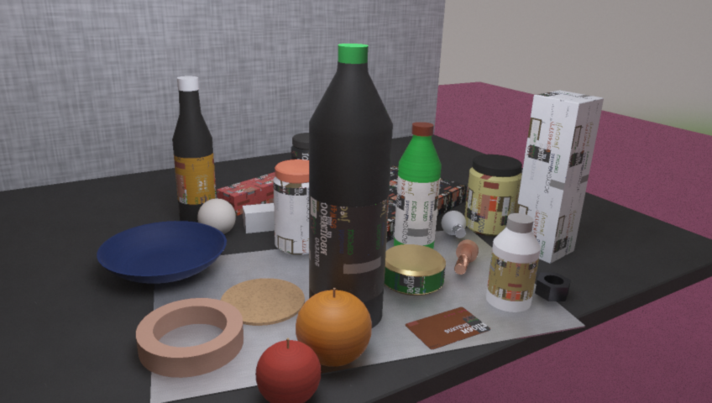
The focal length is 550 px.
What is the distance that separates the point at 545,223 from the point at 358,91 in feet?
1.288

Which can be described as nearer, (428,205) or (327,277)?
(327,277)

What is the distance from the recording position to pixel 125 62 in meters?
1.037

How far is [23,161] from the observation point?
100.4cm

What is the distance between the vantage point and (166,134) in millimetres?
1121

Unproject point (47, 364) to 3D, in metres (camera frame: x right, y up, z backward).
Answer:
(-0.314, -0.166, -0.565)

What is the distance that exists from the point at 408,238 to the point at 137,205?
483mm

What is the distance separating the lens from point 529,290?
673 mm

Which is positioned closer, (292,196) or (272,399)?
(272,399)

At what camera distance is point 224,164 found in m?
1.185

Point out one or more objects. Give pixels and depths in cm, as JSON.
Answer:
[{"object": "card", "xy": [447, 327], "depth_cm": 64.2}, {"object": "jar", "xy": [291, 206], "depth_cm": 76.8}, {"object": "bowl", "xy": [162, 251], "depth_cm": 79.0}, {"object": "bottle", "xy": [349, 185], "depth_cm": 55.9}]

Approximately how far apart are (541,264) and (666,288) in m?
0.170

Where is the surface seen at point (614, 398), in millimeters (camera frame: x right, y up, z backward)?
(752, -574, -1616)

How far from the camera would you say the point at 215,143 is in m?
1.181

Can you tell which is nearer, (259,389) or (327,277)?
(259,389)

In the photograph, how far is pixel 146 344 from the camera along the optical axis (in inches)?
21.99

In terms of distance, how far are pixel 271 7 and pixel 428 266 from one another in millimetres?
705

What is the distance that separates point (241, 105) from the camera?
1.182 meters
